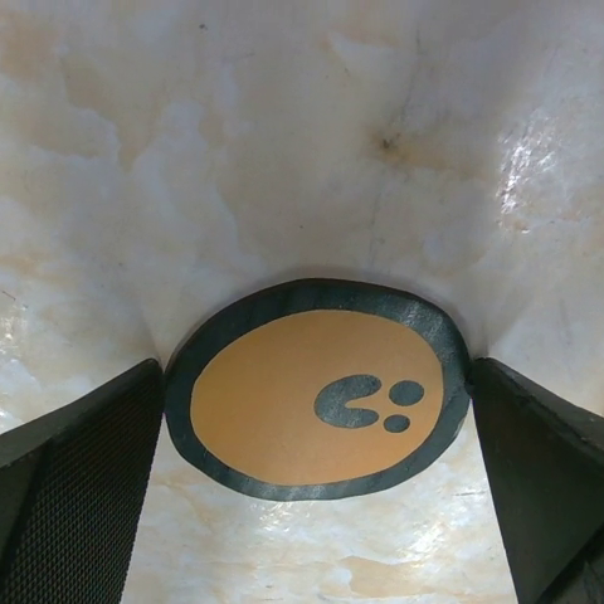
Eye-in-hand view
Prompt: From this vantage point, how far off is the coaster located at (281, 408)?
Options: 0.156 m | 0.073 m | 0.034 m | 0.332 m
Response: 0.156 m

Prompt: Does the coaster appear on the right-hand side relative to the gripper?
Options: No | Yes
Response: No

